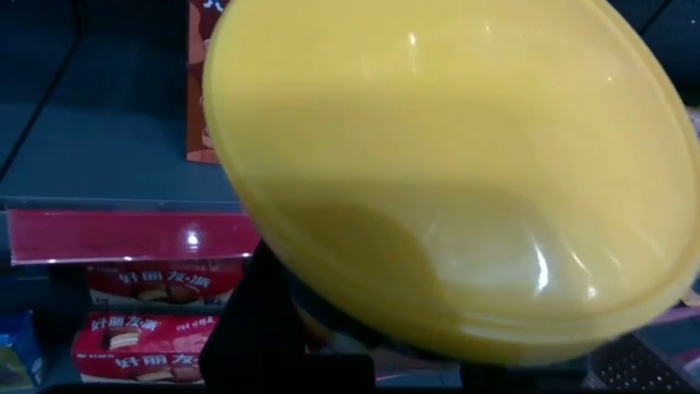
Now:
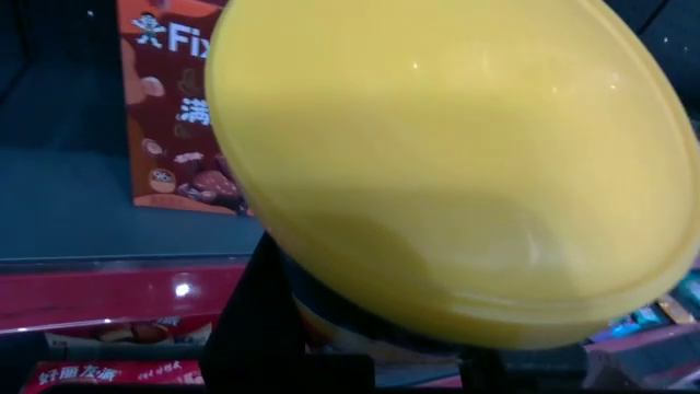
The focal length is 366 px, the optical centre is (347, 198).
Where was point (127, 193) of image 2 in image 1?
[180, 149]
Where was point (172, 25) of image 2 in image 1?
out of view
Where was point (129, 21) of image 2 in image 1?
out of view
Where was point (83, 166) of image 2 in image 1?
[139, 126]
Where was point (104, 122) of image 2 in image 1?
[152, 89]
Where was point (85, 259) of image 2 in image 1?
[150, 203]
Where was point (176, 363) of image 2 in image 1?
[210, 318]
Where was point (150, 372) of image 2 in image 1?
[187, 325]
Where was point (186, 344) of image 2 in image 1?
[215, 306]
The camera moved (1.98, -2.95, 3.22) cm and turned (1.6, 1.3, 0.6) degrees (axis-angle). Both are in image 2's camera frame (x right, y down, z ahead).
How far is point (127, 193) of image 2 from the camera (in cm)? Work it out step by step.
In image 1: (180, 149)
Lens distortion: small
Without the rotation = (180, 149) rotated by (-1.6, -1.3, -0.6) degrees = (170, 161)
Shift in x = 170 - 127 = 43 px
Pixels from centre = 170 - 347 = -177 px
Depth = (focal length * move right - pixels from centre * move ahead) / shift = (366 * 1.98 - (-177) * 3.22) / 43 = (724.68 - (-569.94)) / 43 = 1294.62 / 43 = 30.1 cm
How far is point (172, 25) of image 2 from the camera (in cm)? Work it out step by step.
In image 1: out of view, so can't triangulate
Depth ≈ 21.4 cm
